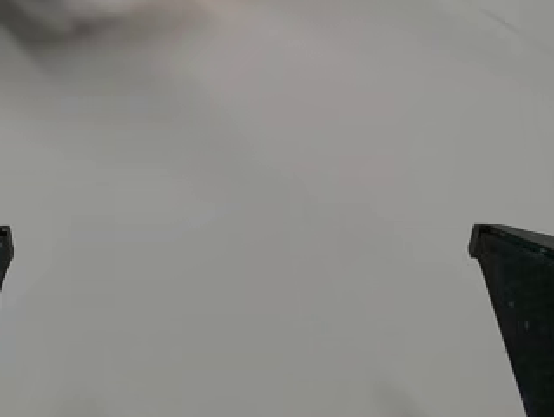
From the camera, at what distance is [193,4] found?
30.5cm

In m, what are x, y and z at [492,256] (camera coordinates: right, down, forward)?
(0.030, 0.007, 0.104)

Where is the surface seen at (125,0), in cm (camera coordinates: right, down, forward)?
(-6.8, -9.4, 30.0)

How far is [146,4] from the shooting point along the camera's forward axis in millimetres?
300

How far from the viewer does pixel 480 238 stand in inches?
4.20

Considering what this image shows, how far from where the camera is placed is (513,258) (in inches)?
3.85

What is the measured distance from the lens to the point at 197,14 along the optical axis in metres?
0.300

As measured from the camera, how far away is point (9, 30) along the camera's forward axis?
0.899ft

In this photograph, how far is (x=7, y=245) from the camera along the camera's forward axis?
0.097 meters

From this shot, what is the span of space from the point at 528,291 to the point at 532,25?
0.258 metres

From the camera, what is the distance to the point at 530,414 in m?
0.093

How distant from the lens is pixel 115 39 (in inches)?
11.01

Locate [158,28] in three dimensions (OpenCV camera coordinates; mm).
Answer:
(-51, -77, 289)
